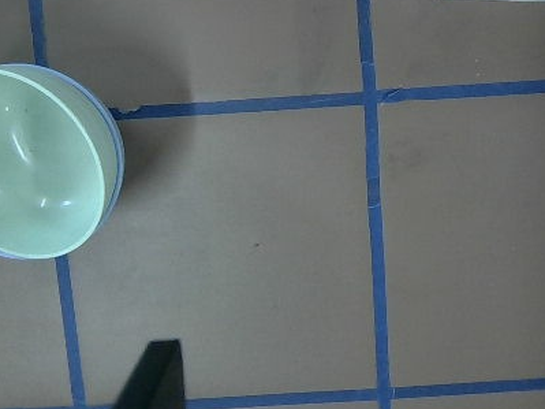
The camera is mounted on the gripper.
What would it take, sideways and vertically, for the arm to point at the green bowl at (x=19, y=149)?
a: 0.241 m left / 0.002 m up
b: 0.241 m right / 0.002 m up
a
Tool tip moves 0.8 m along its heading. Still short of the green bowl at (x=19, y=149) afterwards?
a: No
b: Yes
a
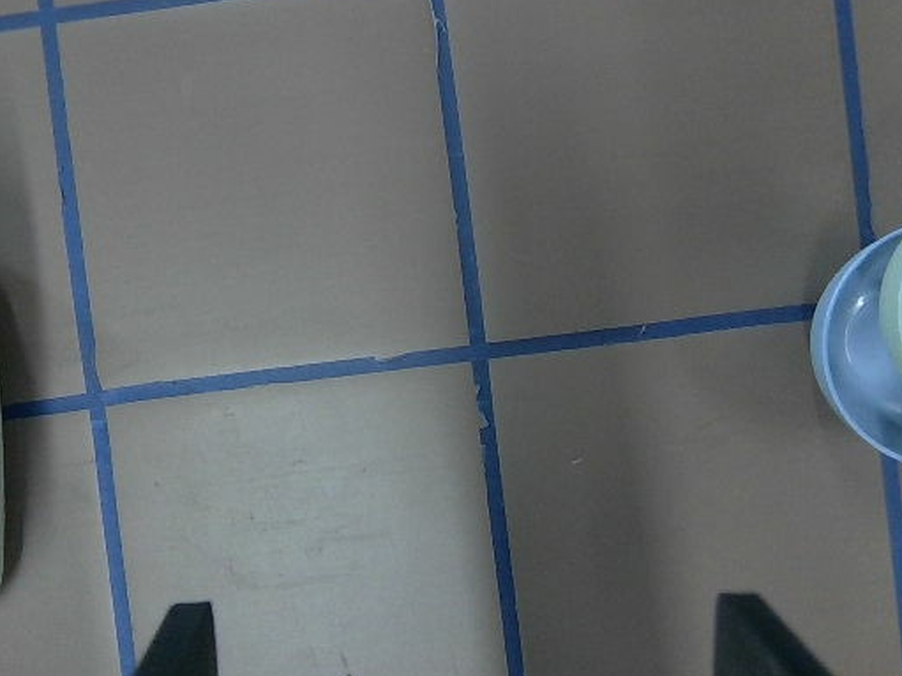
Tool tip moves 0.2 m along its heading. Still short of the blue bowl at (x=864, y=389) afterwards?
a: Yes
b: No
a
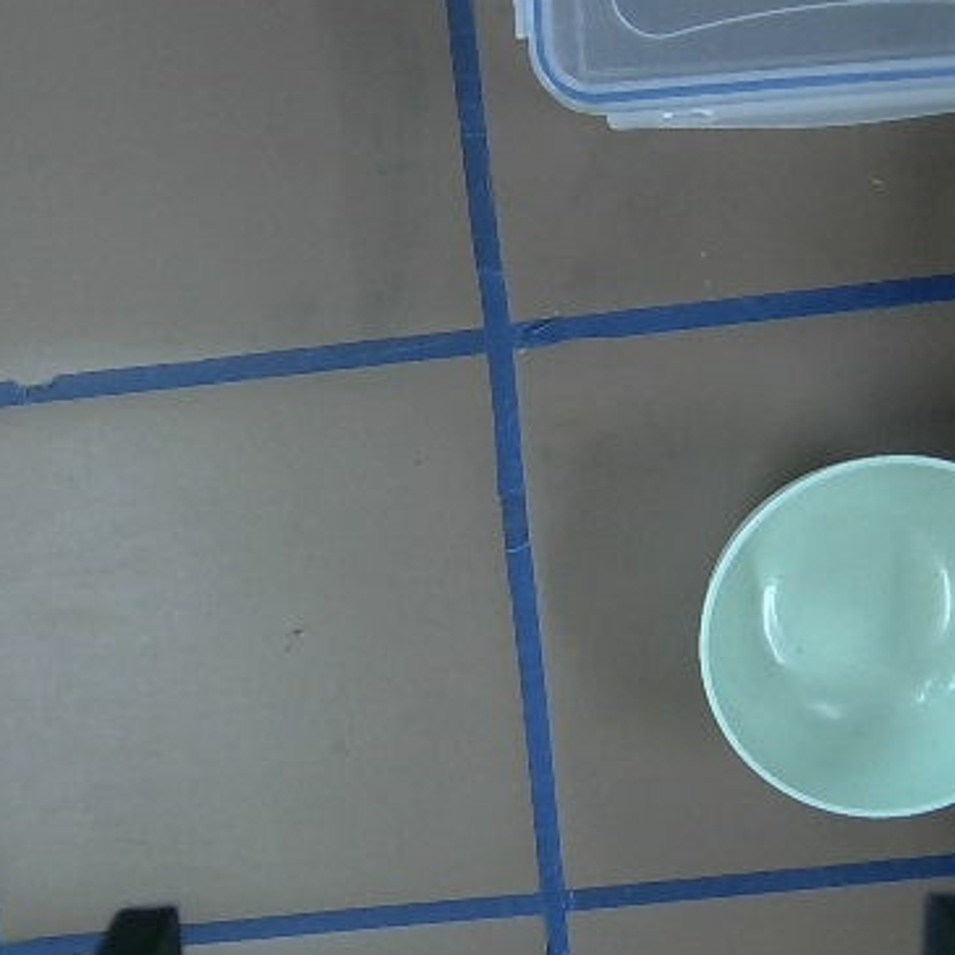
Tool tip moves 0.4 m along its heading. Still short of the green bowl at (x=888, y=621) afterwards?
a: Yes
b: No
b
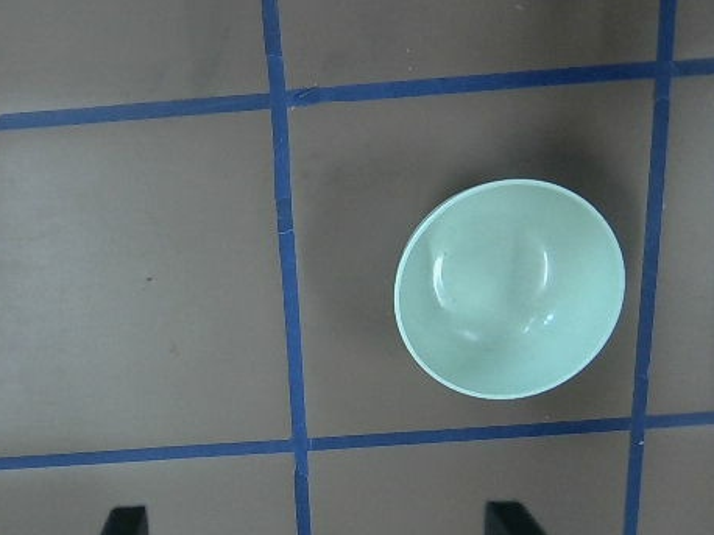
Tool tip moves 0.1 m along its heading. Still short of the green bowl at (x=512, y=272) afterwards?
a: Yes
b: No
a
